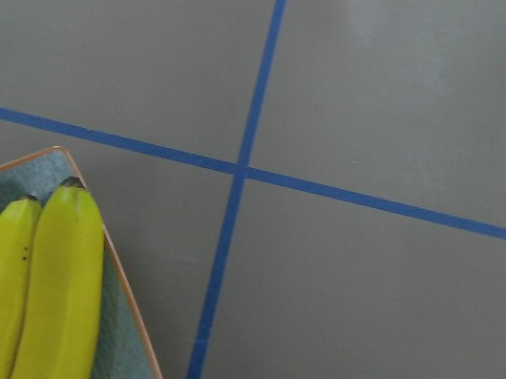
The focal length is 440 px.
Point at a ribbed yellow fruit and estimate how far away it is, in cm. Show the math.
Pixel: (56, 348)
Edge pixels: (30, 279), (100, 292)
Size in pixels = √((100 − 30)² + (292 − 279)²) = 71 px
Actual size ≈ 4.1 cm
Depth = focal length × actual size ÷ size in pixels = 440 × 4.1 ÷ 71 = 25.4 cm
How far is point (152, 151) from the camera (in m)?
0.379
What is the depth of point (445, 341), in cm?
35.2
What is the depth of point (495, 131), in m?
0.421
